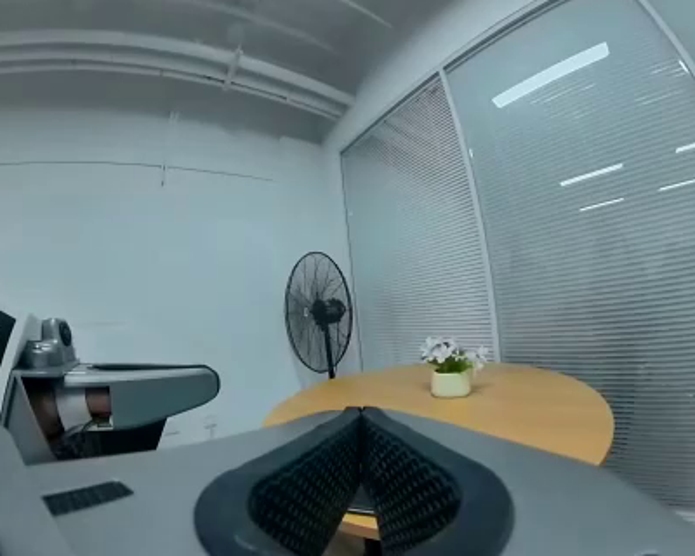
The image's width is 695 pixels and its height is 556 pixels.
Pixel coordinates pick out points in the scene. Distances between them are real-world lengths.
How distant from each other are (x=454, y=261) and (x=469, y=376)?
2.317 ft

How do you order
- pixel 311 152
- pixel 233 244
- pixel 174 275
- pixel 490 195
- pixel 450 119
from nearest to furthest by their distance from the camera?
pixel 490 195 → pixel 450 119 → pixel 174 275 → pixel 233 244 → pixel 311 152

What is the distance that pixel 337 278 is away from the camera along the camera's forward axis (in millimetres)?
1742

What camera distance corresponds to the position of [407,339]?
1570 mm

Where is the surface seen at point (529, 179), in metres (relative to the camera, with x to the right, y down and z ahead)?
(0.791, -0.433, 0.962)

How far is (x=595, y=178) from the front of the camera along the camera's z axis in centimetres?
73.4

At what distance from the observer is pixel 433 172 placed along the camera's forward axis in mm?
1390

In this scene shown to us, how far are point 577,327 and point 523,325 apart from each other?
23.1 cm

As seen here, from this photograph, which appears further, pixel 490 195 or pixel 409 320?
pixel 409 320

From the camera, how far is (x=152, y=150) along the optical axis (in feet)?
5.039

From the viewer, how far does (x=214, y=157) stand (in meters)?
1.789

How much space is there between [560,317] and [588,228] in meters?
0.371

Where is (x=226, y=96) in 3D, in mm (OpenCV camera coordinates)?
(-1053, -1551, 1892)

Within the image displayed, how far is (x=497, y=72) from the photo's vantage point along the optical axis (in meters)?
1.005

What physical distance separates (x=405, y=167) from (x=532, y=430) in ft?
4.970

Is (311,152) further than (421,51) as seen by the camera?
Yes

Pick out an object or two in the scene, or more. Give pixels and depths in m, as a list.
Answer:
- table (530, 405): 0.562 m

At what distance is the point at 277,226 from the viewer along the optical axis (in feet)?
6.484
